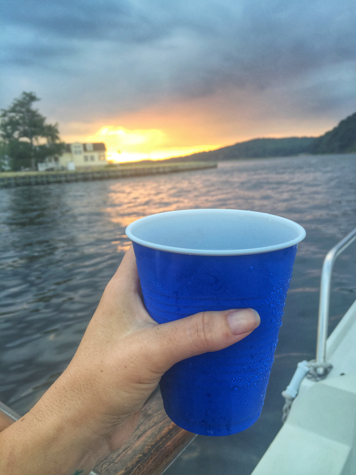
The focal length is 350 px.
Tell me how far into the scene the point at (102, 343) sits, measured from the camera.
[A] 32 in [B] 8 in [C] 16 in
[B]
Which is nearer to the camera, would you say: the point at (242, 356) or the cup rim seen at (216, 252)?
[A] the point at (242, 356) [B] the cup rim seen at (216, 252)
[B]
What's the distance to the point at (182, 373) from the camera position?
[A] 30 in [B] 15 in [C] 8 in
[C]
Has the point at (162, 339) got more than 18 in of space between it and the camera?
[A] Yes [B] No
[B]
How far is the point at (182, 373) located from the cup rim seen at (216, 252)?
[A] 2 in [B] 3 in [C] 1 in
[B]
